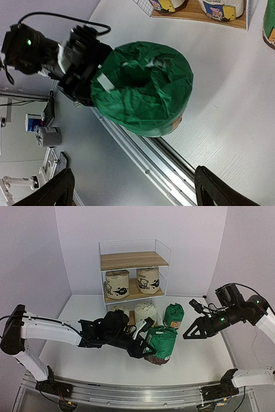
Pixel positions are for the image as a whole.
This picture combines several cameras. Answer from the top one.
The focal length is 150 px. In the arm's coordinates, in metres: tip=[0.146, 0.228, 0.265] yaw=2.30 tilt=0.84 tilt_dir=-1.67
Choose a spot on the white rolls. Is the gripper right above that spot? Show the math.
White rolls: at (215, 8)
Going straight down, the gripper lands at: (205, 135)
Gap right in the image ~ 0.073 m
Gap up in the image ~ 0.268 m
Image right, in the arm's axes = (cos(yaw), sin(yaw)) = (cos(2.30), sin(2.30)) = (-0.666, 0.746)
Image up, in the arm's axes = (-sin(yaw), cos(yaw)) = (-0.746, -0.666)
Move = gap right * image right + gap up * image up = 0.073 * (-0.666, 0.746) + 0.268 * (-0.746, -0.666) = (-0.249, -0.124) m
New position = tip + move = (0.146, 0.228) + (-0.249, -0.124) = (-0.103, 0.104) m
Length of the move = sqrt((-0.249)**2 + (-0.124)**2) = 0.278 m
Lined up (within 0.02 m)? 0.278 >= 0.02, so no
